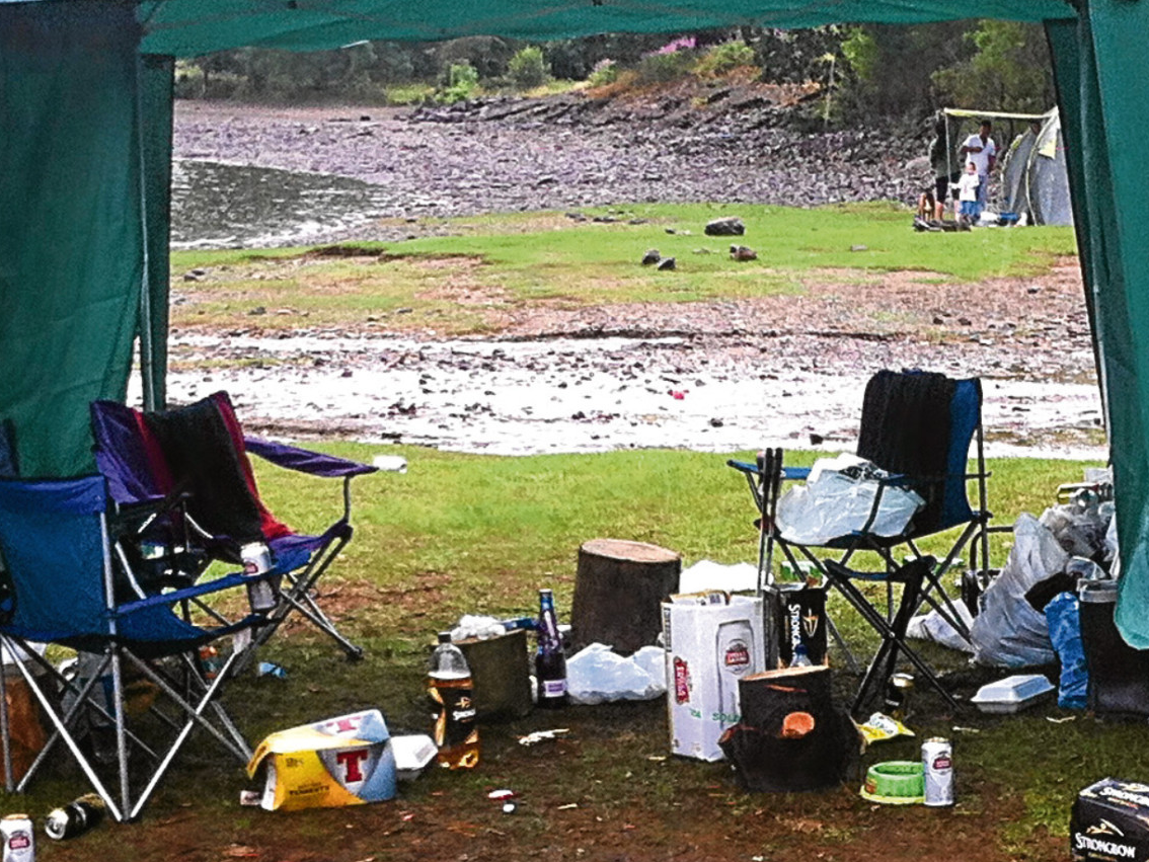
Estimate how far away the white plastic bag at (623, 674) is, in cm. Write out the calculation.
Edge pixels: (565, 674), (668, 674)
Actual size ≈ 34.3 cm
Apparent size = 668 - 565 = 103 px
Focal length ≈ 2200 px
Depth = focal length · actual size / apparent size = 2200 · 34.3 / 103 = 732.6 cm
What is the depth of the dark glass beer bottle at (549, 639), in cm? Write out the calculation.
Edge pixels: (547, 588), (552, 704)
Actual size ≈ 38.7 cm
Apparent size = √((552 - 547)² + (704 - 588)²) = 116 px
Depth = focal length · actual size / apparent size = 2200 · 38.7 / 116 = 734.0 cm
